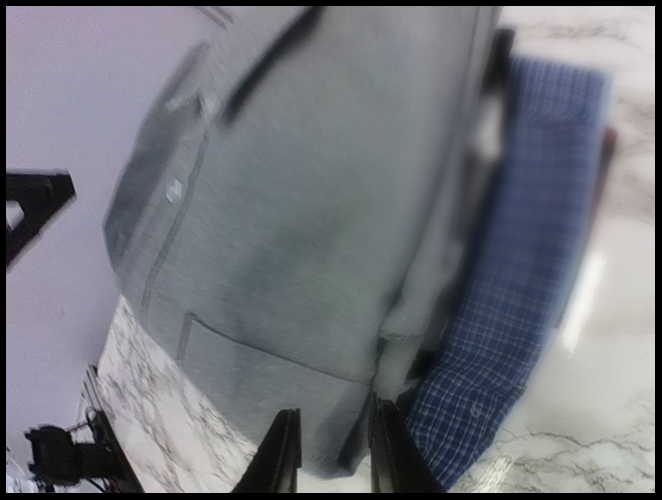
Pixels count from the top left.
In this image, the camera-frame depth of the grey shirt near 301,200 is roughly 11.8 cm.
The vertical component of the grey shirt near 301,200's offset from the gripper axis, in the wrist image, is 5.0 cm up.
